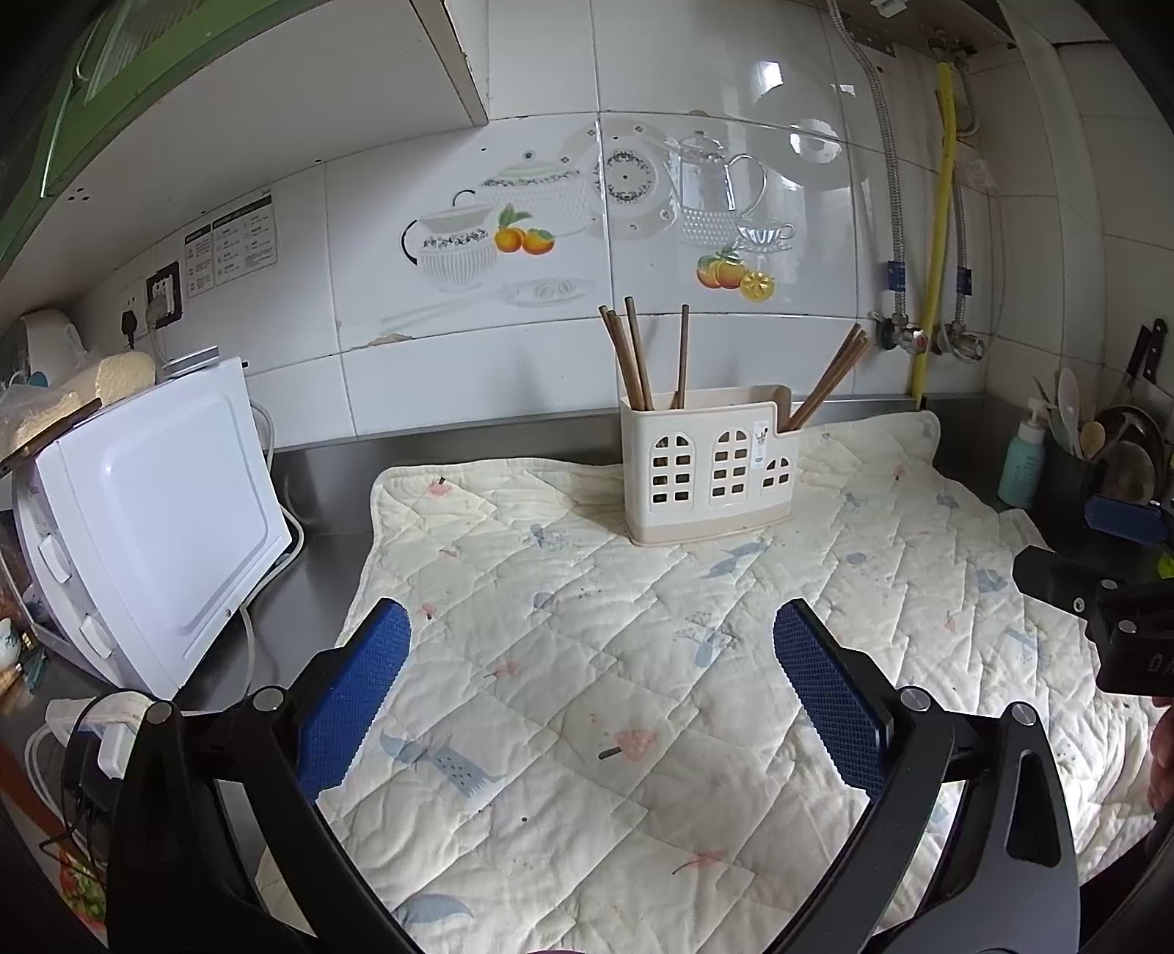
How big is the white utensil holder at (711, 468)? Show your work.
True size ≈ 15.6 cm
Edge pixels: (706, 390), (716, 536)
Apparent size = √((716 - 706)² + (536 - 390)²) = 146 px
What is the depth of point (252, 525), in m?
0.397
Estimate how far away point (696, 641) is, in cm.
32.8
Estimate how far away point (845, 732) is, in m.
0.068
